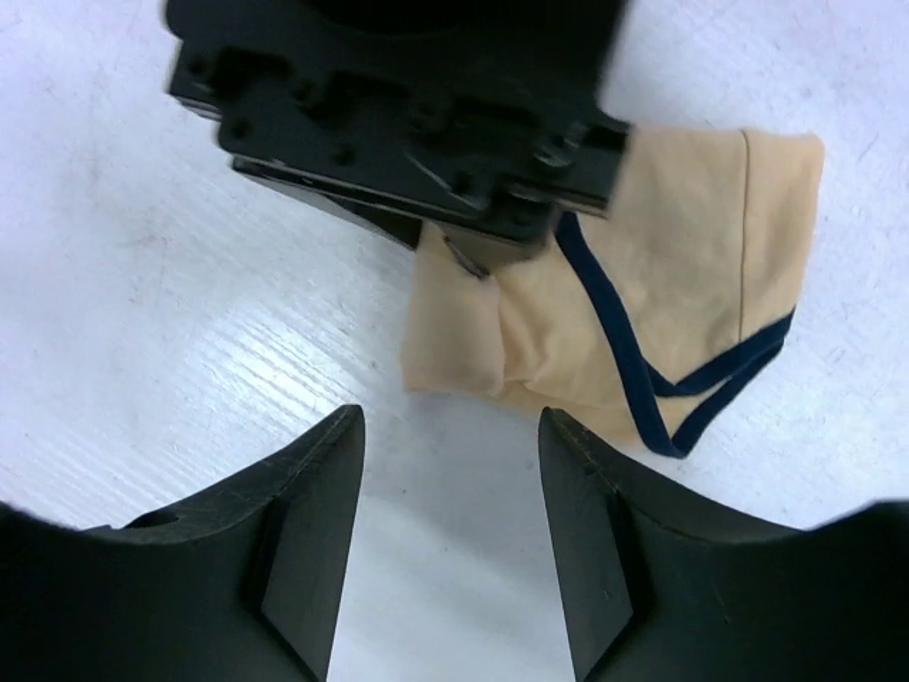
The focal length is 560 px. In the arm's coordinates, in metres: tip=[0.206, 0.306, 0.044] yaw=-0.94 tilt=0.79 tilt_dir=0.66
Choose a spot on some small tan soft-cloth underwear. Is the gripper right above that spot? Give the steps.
Small tan soft-cloth underwear: at (702, 242)
Going straight down, the gripper lands at: (444, 389)
Error right in the picture ≈ 0.085 m
Error up in the picture ≈ 0.048 m
Picture right, in the arm's axes = (cos(yaw), sin(yaw)) = (cos(-0.94), sin(-0.94)) = (0.590, -0.808)
Picture up, in the arm's axes = (-sin(yaw), cos(yaw)) = (0.808, 0.590)
Move = error right * picture right + error up * picture up = 0.085 * (0.590, -0.808) + 0.048 * (0.808, 0.590) = (0.089, -0.040) m
New position = tip + move = (0.206, 0.306) + (0.089, -0.040) = (0.295, 0.266) m
Length of the move = sqrt(0.089^2 + (-0.040)^2) = 0.098 m
Lined up (within 0.02 m)? 0.098 >= 0.02, so no
